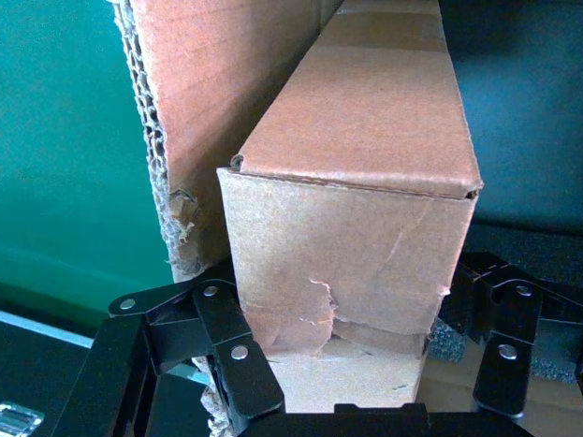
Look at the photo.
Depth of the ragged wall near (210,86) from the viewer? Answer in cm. about 12 cm
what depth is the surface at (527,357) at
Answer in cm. about 9 cm
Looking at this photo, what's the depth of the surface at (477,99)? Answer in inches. about 11 in
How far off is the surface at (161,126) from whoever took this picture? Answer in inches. about 4 in
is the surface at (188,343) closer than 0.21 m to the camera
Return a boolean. true
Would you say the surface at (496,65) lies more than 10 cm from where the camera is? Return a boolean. true
